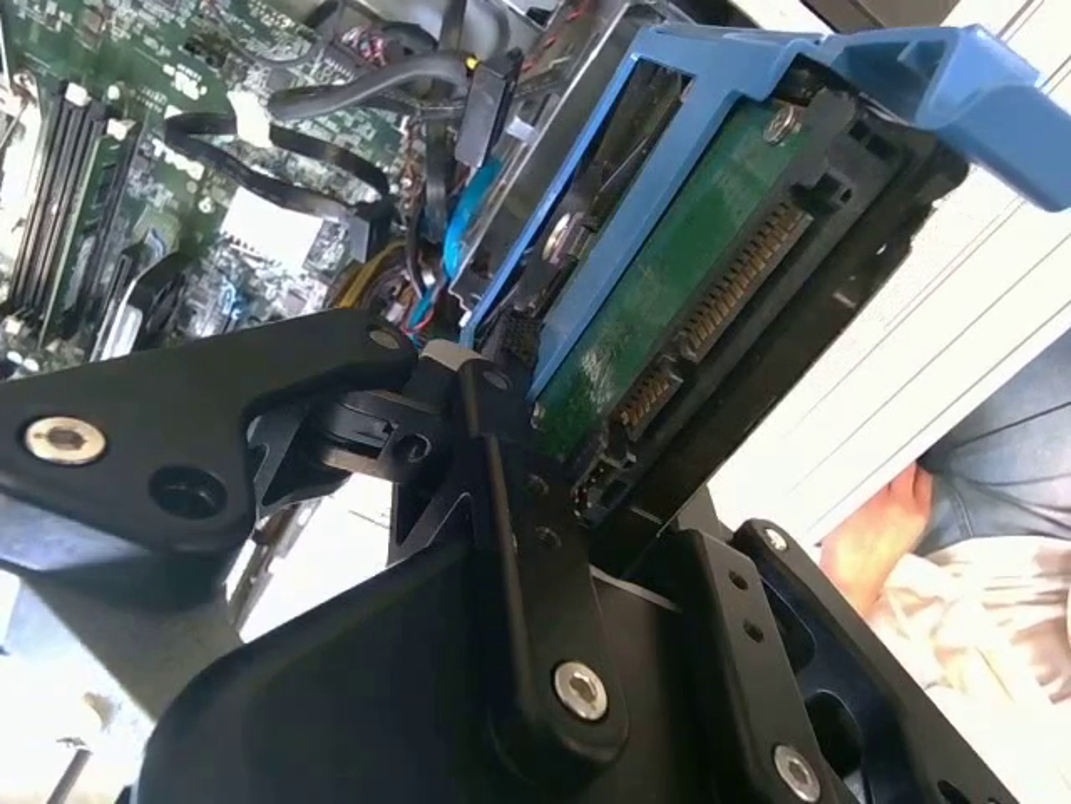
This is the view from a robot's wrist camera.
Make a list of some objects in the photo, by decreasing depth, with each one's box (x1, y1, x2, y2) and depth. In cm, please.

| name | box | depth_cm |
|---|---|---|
| green computer motherboard | [0, 0, 405, 367] | 31.5 |
| black cable | [355, 258, 407, 310] | 31.2 |
| black cable | [378, 22, 438, 55] | 30.7 |
| black cable | [405, 193, 427, 296] | 29.1 |
| blue cable | [407, 159, 500, 330] | 26.5 |
| black cable | [425, 0, 467, 243] | 24.1 |
| black cable | [164, 112, 393, 226] | 21.5 |
| black cable | [266, 52, 469, 121] | 14.8 |

